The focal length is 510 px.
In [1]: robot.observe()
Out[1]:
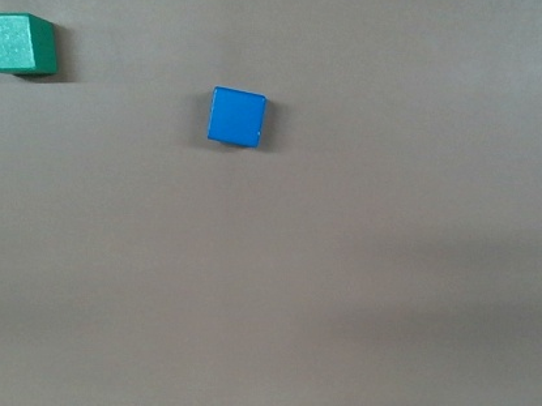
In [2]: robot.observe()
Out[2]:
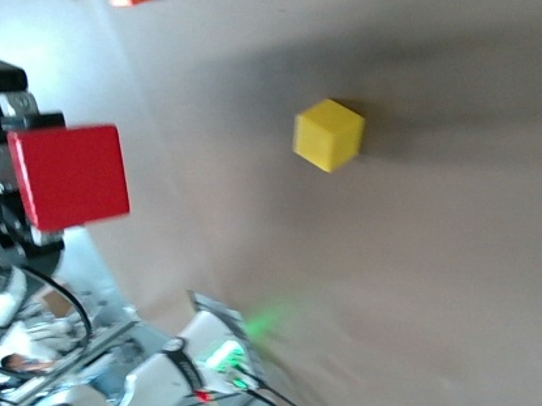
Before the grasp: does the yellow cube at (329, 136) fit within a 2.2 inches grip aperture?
no
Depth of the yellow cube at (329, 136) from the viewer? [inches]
~19.9 inches
